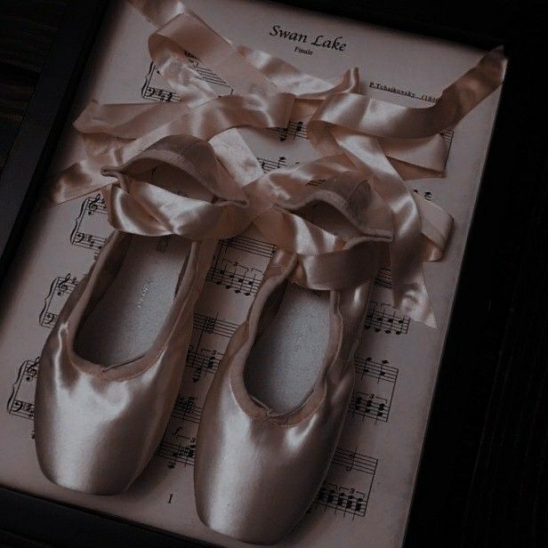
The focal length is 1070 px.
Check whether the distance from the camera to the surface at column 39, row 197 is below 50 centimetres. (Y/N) N
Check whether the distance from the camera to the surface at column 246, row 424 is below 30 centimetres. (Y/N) N
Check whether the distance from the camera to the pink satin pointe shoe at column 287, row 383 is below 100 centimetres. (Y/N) Y
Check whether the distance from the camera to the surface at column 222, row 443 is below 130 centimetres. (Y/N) Y
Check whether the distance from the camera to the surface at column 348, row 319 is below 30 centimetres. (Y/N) N
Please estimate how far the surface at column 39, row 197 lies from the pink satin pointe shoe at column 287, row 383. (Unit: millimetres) 220
